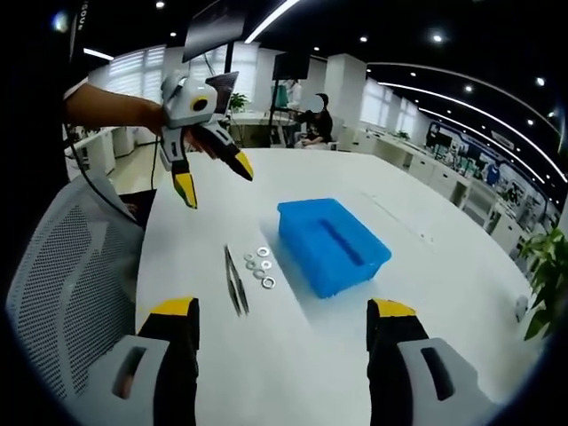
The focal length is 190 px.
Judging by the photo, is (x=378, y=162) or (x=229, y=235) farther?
(x=378, y=162)

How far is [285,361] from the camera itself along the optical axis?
0.154 meters

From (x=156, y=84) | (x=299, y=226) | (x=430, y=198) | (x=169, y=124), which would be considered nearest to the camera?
(x=169, y=124)

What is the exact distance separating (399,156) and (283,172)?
10.942 ft

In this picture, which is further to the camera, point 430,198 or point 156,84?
point 156,84

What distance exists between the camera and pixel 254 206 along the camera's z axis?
394 mm

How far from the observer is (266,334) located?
180 millimetres

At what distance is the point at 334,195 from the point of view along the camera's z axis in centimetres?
49.3

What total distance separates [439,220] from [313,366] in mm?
622

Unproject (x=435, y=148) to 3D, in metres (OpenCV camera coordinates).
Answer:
(3.685, -1.674, 3.326)

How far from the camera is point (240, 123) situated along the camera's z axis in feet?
6.951

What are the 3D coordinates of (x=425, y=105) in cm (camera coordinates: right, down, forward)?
(445.1, -355.3, 394.4)

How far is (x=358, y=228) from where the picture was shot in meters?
0.298

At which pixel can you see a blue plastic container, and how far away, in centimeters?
[333, 244], 32.1 centimeters

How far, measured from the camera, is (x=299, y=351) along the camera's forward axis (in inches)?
6.54

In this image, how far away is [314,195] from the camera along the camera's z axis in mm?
476

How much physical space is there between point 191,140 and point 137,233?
0.632ft

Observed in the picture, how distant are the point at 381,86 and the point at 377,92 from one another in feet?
0.888

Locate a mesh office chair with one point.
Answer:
(62, 267)
